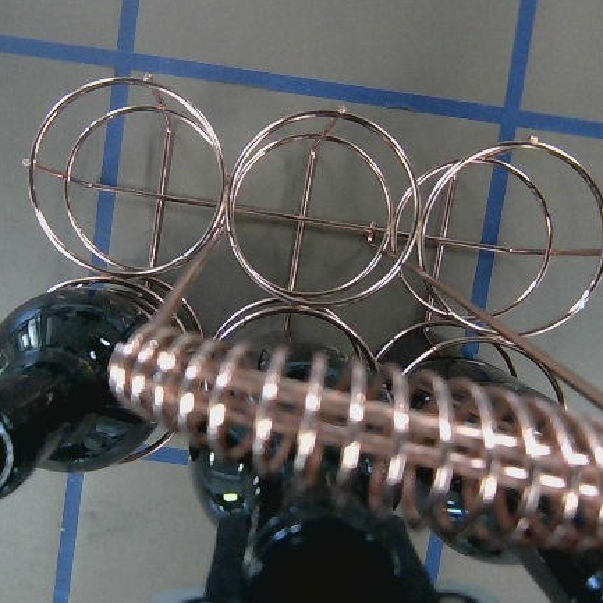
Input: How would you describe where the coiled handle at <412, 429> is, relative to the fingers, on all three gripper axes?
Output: Right by 0.7 cm, up by 5.3 cm and back by 7.6 cm.
